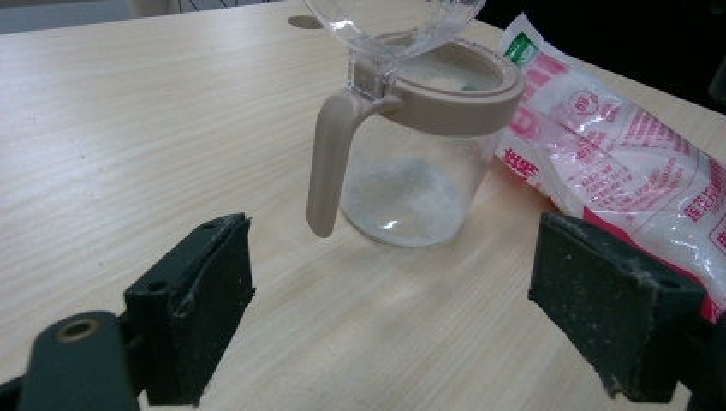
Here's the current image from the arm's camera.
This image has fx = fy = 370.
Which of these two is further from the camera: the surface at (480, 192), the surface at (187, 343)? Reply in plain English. The surface at (480, 192) lies farther out.
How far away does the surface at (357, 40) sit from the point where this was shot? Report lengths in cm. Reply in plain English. 12.5 cm from the camera.
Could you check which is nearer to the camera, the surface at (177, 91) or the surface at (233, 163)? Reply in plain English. The surface at (233, 163) sits closer.
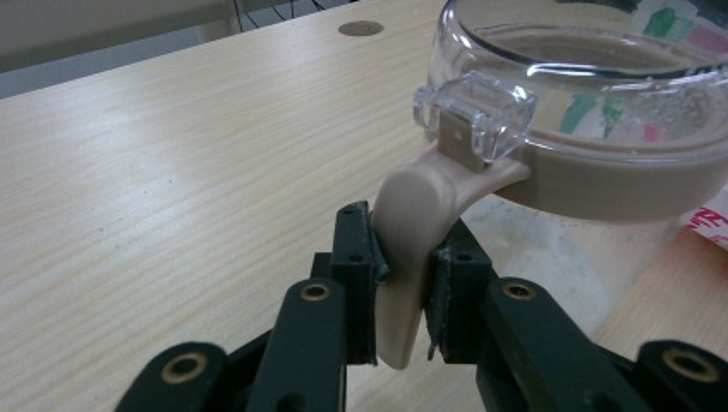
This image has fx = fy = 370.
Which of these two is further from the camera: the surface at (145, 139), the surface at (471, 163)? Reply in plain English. The surface at (145, 139) lies farther out.
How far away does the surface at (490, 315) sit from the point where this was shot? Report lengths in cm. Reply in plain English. 6.8 cm from the camera.
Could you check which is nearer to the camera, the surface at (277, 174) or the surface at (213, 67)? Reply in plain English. The surface at (277, 174) sits closer.
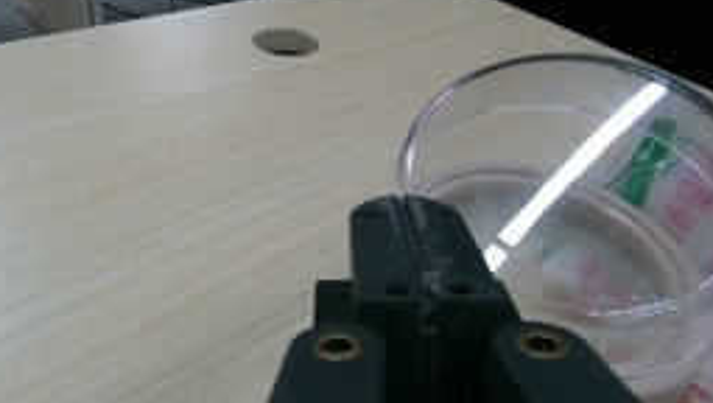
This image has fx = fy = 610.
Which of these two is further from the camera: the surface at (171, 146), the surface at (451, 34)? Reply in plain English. The surface at (451, 34) lies farther out.
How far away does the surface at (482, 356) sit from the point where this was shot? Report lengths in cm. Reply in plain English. 8.1 cm from the camera.
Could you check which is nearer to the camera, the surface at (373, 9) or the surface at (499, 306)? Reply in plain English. The surface at (499, 306) sits closer.
